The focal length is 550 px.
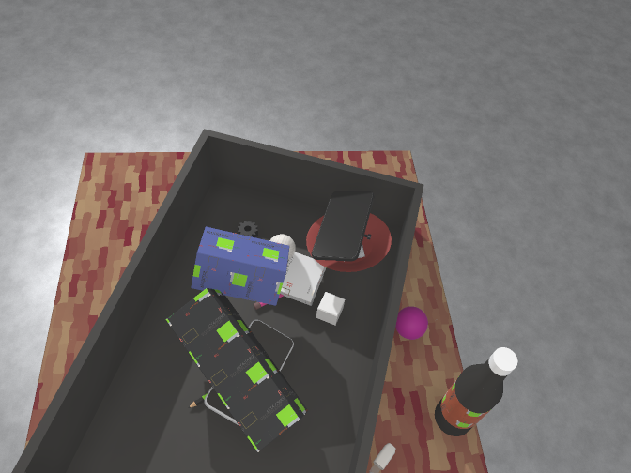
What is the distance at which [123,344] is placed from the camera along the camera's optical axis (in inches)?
33.44

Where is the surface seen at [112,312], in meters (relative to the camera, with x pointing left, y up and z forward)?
(0.281, -0.106, 0.780)

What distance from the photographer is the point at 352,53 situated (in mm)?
2396

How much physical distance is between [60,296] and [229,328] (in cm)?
33.6

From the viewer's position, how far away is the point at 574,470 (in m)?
1.46

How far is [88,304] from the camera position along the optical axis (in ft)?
3.00

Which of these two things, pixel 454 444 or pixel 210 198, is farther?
pixel 210 198

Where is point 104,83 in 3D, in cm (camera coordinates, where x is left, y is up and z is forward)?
(81.1, 58.8, 217.6)

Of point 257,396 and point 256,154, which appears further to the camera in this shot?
point 256,154

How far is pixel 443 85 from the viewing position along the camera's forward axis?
232.1 cm

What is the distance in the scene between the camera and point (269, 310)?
3.035ft

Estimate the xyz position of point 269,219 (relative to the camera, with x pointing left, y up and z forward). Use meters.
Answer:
(0.086, 0.032, 1.031)

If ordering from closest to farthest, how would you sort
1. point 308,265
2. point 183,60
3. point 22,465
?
point 22,465, point 308,265, point 183,60

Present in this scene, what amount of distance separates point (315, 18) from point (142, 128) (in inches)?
38.89

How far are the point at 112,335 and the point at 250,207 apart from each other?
353 millimetres

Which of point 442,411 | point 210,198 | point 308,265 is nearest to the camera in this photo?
point 442,411

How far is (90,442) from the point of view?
2.597ft

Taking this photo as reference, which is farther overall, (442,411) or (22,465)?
(442,411)

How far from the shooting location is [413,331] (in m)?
0.88

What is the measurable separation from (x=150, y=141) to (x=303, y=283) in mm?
1317

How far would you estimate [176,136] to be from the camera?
2.05m

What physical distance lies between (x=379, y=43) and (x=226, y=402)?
2.06 meters

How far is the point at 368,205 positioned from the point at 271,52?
1623 mm
